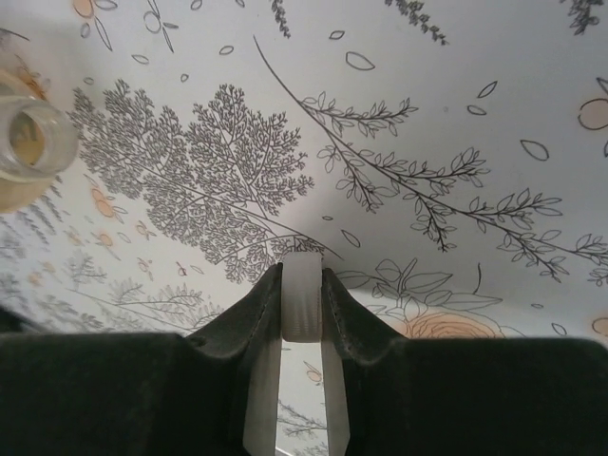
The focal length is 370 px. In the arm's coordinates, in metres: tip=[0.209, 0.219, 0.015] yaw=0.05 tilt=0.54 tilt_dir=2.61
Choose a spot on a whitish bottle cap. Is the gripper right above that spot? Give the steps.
Whitish bottle cap: pixel (302, 297)
Going straight down, the gripper lands at: (306, 268)
Offset right in the picture ≈ 0.008 m
Offset up in the picture ≈ 0.004 m
Picture right, in the arm's axes = (cos(yaw), sin(yaw)) = (cos(0.05), sin(0.05)) = (0.999, 0.050)
Picture up, in the arm's axes = (-sin(yaw), cos(yaw)) = (-0.050, 0.999)
Move = offset right * picture right + offset up * picture up = 0.008 * (0.999, 0.050) + 0.004 * (-0.050, 0.999) = (0.008, 0.004) m
New position = tip + move = (0.209, 0.219) + (0.008, 0.004) = (0.217, 0.223) m
Distance to move = sqrt(0.008^2 + 0.004^2) = 0.009 m
Lined up (within 0.02 m)? 0.009 < 0.02, so yes
